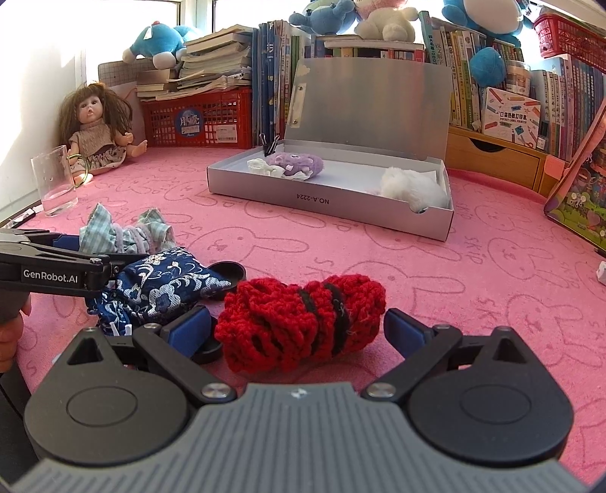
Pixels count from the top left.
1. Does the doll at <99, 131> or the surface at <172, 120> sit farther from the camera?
surface at <172, 120>
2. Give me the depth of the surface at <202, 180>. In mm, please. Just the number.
409
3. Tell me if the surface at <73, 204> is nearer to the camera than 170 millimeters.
No.
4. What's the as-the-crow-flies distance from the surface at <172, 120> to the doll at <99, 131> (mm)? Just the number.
214
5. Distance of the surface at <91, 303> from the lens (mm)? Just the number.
127
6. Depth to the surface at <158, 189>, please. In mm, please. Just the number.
382
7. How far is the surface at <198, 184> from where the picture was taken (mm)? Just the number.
395
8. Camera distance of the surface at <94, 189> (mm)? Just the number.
411
